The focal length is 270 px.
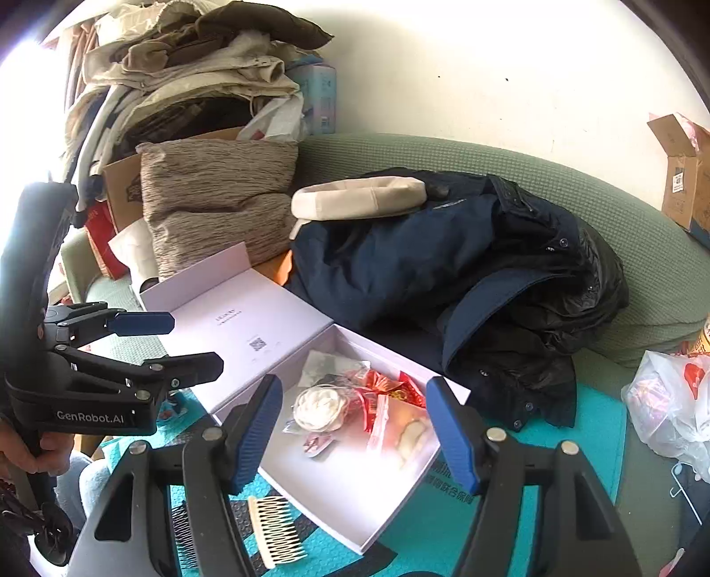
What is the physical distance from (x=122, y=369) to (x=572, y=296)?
434 mm

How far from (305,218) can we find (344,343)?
20.4cm

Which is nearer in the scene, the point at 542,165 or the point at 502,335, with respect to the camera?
the point at 502,335

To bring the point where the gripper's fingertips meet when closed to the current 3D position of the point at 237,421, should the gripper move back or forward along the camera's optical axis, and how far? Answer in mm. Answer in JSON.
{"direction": "back", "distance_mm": 47}

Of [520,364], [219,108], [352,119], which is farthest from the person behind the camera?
[352,119]

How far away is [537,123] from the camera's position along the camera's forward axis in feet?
1.353

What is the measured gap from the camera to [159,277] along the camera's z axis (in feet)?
1.481

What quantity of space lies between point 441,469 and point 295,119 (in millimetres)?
766

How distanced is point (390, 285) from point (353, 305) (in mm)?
55

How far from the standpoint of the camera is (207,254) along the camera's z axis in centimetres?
43.9

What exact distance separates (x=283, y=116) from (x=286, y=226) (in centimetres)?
32.1

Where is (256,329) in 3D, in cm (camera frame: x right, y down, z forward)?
(-14.2, 3.4, 38.4)

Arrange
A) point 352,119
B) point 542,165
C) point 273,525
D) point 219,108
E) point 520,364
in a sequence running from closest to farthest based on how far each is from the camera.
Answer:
point 273,525
point 520,364
point 542,165
point 219,108
point 352,119

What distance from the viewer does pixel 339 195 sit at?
35.6cm

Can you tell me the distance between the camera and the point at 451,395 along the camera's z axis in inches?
3.88

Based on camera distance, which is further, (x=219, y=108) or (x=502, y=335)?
(x=219, y=108)

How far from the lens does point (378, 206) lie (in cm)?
35.5

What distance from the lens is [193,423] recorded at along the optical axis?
1.044 ft

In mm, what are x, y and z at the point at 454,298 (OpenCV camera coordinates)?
(133, -11, 341)

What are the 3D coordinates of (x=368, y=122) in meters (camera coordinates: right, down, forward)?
(0.046, -0.545, 0.676)

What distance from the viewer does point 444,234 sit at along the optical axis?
0.297 meters

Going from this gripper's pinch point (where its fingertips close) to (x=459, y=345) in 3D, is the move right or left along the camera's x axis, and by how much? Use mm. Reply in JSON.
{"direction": "right", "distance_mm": 116}

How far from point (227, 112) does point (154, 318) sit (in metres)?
0.636

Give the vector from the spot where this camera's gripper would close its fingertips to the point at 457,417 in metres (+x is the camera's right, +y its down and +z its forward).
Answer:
(0.035, 0.003, -0.044)

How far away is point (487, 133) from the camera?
1.661 feet

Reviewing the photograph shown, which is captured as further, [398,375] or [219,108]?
[219,108]

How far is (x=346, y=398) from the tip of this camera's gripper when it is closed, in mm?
219
